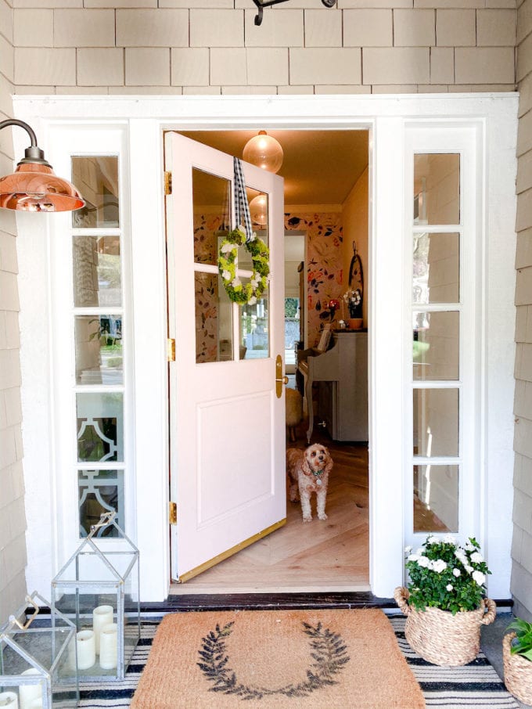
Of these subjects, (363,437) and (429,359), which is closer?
(429,359)

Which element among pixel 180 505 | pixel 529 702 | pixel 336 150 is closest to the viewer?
pixel 529 702

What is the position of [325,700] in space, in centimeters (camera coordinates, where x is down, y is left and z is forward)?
(118, -20, 186)

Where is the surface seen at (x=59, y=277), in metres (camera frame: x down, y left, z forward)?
(-0.36, 0.96, 2.54)

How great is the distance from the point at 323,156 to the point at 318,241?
218cm

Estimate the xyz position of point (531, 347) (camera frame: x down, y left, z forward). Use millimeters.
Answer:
(-28, -1119, 2311)

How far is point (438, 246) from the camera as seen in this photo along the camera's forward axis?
2.58 metres

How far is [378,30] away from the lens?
2414 mm

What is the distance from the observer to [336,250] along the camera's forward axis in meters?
7.33

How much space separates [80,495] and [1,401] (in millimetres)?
607

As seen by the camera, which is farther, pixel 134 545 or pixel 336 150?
pixel 336 150

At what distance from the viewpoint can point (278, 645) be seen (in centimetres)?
219

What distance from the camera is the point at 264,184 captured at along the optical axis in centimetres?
312

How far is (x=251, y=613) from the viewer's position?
2.43m

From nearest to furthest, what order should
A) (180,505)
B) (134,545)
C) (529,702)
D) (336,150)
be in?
(529,702), (134,545), (180,505), (336,150)

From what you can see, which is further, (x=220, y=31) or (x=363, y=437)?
(x=363, y=437)

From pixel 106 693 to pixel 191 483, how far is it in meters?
0.95

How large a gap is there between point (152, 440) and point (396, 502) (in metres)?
1.14

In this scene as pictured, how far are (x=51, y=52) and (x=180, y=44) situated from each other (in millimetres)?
567

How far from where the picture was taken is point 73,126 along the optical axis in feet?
8.14

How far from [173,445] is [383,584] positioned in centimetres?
116

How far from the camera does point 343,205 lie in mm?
7176

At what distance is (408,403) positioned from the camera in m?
2.57
